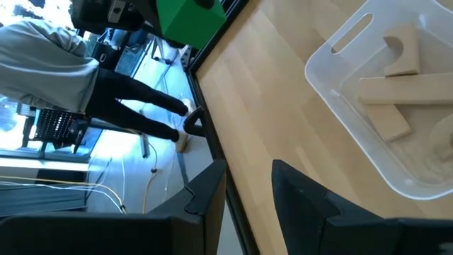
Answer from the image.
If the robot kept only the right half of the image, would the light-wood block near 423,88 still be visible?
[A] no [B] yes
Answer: [B]
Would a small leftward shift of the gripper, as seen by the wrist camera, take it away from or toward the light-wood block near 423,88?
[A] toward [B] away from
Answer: [B]
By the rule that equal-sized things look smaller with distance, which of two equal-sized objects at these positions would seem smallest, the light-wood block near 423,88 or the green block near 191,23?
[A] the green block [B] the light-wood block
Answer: [B]
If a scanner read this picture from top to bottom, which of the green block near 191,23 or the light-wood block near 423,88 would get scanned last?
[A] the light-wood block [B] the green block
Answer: [A]
